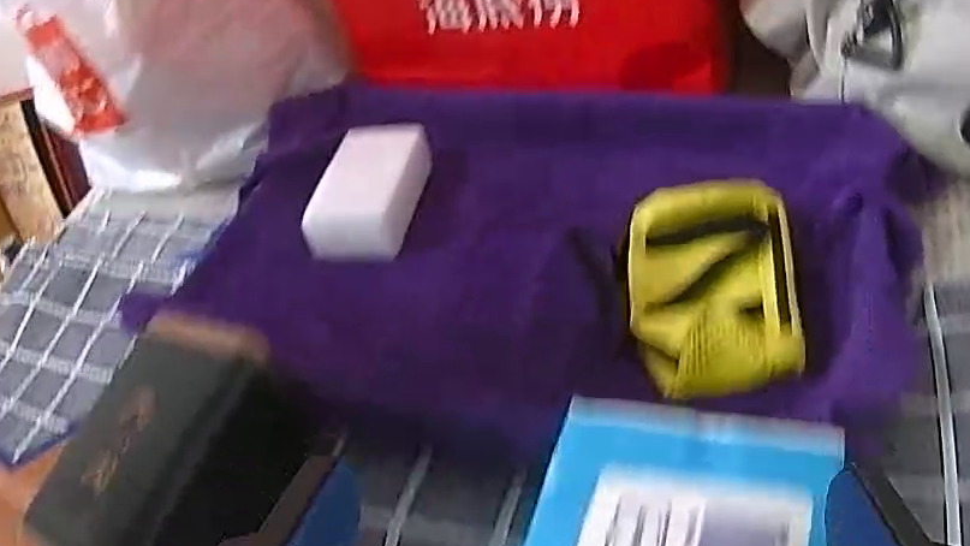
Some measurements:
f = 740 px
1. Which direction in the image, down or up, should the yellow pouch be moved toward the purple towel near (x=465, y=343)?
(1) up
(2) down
(2)
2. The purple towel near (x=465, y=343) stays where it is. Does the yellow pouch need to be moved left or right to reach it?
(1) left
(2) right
(1)
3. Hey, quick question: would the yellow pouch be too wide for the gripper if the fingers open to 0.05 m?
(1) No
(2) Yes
(2)
